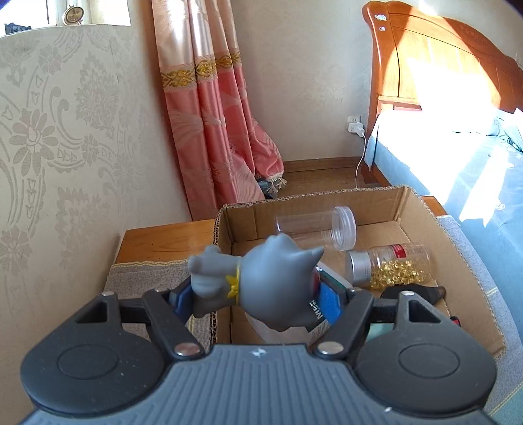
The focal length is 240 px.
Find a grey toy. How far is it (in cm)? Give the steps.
Position in the image: (271, 282)
Edge pixels: (188, 267), (314, 287)
Span in pixels = sqrt((314 - 188)^2 + (287 - 267)^2) = 128 px
Actual span: about 6.4 cm
Depth = focal length * actual span / span in pixels = 240 * 6.4 / 128 = 12.0 cm
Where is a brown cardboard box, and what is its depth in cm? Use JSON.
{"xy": [387, 214], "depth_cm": 30.7}
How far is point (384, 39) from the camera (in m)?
0.813
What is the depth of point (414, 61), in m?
0.846
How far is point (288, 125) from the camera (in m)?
1.243
